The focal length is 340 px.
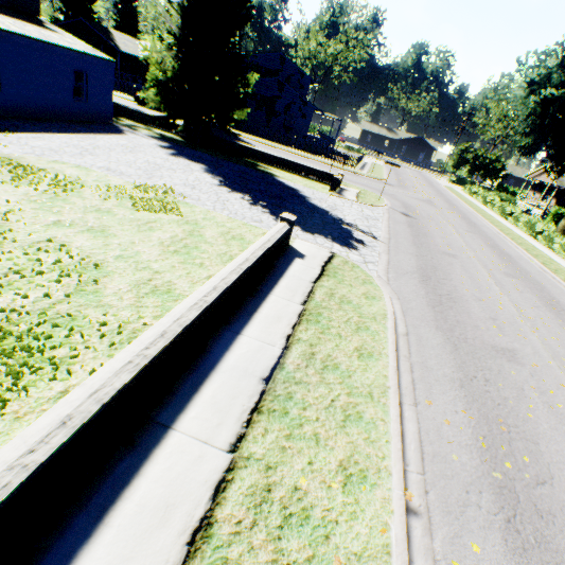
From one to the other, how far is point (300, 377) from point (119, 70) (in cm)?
5476

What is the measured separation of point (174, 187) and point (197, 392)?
1062 cm

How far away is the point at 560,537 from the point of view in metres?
4.15

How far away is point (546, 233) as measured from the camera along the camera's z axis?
971 inches

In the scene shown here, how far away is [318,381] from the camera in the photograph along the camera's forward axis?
549 cm

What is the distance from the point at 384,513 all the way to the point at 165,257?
6.71 m

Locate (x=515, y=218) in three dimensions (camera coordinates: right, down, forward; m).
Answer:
(21.64, -5.88, 30.81)

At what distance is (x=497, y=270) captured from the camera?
15106 mm

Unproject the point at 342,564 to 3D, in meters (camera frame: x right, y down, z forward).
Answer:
(0.60, 2.76, 3.24)

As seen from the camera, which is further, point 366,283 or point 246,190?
point 246,190

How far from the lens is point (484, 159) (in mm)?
58612

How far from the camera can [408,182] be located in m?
40.7

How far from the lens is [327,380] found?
556 centimetres

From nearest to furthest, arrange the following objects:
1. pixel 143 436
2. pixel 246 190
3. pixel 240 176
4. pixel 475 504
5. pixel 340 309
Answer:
pixel 143 436, pixel 475 504, pixel 340 309, pixel 246 190, pixel 240 176

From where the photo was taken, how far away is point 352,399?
531 cm

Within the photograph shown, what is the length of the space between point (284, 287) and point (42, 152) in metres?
11.3

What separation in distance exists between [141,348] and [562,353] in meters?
10.7

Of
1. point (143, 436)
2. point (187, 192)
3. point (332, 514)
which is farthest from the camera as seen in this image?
point (187, 192)

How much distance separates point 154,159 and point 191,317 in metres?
14.1

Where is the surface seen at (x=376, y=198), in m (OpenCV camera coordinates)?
(6.54, -5.75, 23.27)

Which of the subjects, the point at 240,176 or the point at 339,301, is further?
the point at 240,176

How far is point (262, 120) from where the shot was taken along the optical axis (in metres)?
42.4

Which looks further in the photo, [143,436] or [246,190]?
[246,190]
